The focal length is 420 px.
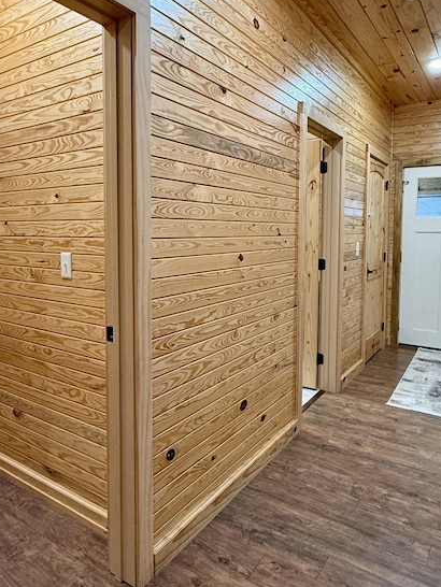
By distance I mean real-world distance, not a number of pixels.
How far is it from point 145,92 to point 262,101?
1.02 metres

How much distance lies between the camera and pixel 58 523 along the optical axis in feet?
6.67

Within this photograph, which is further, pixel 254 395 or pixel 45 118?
pixel 254 395

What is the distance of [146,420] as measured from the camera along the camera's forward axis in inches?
63.1

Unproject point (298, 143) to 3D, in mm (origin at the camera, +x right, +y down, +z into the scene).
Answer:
(499, -982, 2663)

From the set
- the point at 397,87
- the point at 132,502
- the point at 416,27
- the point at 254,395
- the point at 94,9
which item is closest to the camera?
the point at 94,9

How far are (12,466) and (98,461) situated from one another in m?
0.70

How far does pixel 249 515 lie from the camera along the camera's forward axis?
7.08ft

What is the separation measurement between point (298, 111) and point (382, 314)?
325cm

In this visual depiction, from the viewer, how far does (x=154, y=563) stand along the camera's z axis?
174 centimetres

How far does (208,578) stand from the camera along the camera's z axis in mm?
1758

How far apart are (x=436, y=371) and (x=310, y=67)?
318 cm

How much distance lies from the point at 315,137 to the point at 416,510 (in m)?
2.63

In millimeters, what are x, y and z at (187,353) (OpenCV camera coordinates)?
(-148, 251, 1826)

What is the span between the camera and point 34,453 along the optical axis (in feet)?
7.20

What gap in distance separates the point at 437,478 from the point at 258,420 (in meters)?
1.03

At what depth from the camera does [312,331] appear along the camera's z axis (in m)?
3.76

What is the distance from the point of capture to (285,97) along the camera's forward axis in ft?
8.10

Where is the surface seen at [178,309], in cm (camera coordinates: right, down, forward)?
(-18, 6, 175)

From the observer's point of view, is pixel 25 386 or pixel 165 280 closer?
pixel 165 280

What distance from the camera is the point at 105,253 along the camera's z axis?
1546 mm

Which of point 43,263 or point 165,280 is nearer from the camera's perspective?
point 165,280

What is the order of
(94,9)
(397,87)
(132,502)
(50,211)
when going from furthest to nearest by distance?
(397,87) > (50,211) > (132,502) > (94,9)
